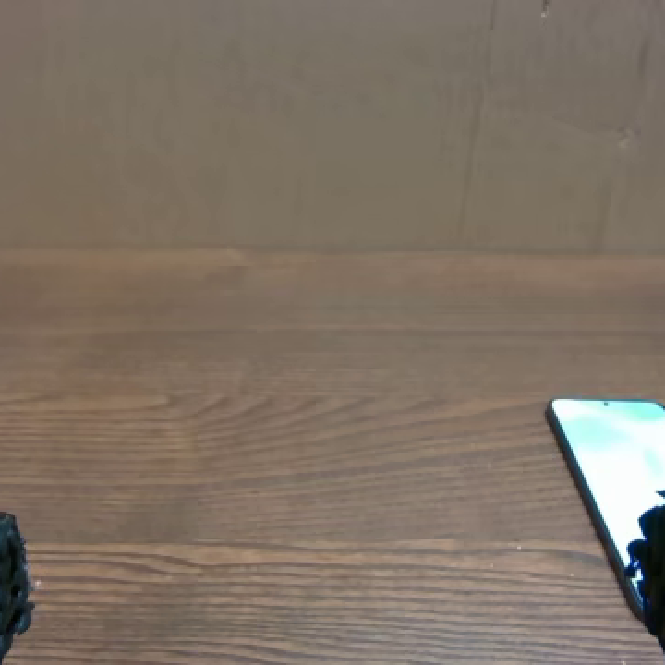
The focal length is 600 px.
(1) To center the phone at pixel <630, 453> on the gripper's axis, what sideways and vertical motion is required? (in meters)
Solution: Move 0.183 m right and 0.144 m down.
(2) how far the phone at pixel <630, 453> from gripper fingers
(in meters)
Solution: Looks like 0.314 m.
